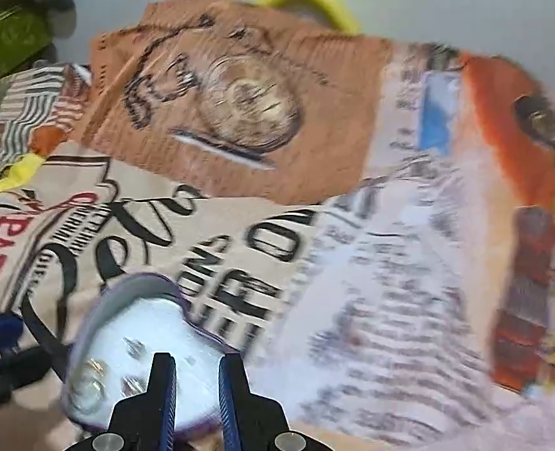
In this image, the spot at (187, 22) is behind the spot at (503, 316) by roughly 20.5 cm.
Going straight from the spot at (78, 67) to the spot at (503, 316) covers 91.0 cm.
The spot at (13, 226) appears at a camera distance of 27.8 cm.
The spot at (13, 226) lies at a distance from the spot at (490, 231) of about 41.5 cm.
